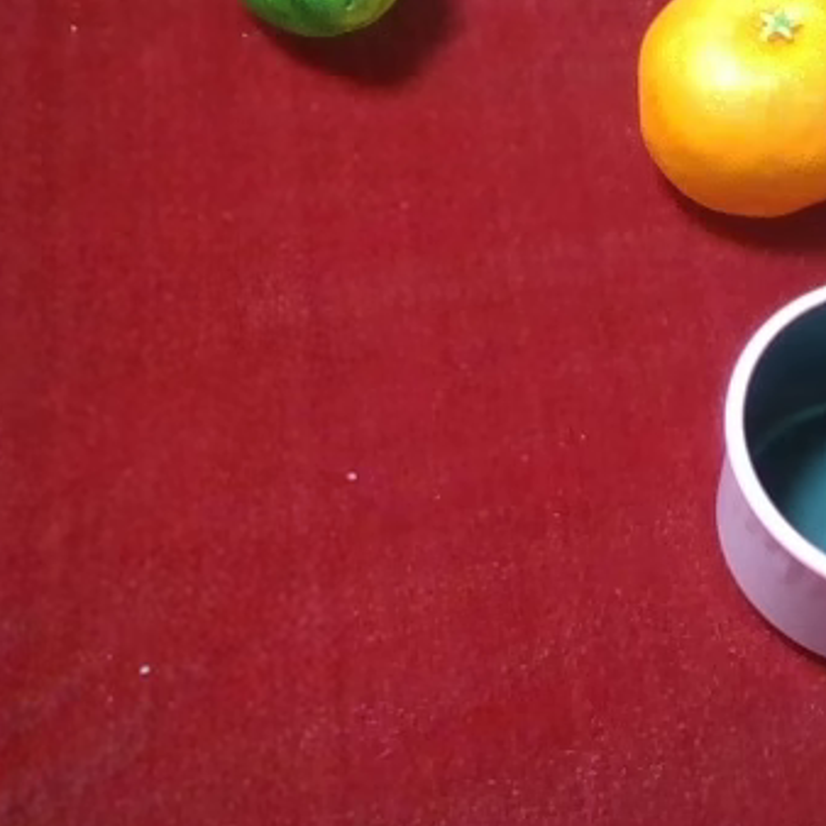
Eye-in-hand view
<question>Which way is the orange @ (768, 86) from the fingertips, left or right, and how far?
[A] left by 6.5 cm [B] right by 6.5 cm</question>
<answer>B</answer>
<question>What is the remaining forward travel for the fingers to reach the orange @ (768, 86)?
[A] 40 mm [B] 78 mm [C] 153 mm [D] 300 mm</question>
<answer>D</answer>
